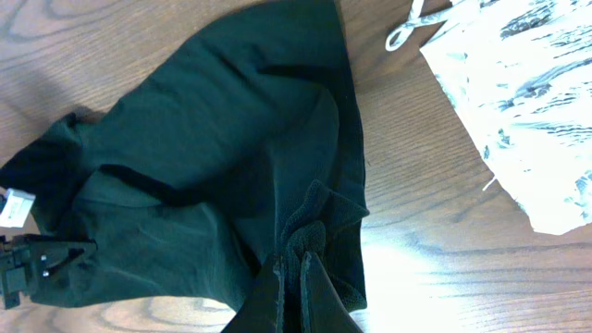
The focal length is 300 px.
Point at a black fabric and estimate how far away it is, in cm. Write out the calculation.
Pixel: (208, 181)
Edge pixels: (183, 44), (183, 295)
Apparent size = 295 - 44 = 251 px
Actual size ≈ 33.4 cm
Distance from the camera = focal length × actual size / apparent size = 300 × 33.4 / 251 = 39.9 cm
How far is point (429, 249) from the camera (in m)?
0.343
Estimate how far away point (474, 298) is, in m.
0.338
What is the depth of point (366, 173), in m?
0.349
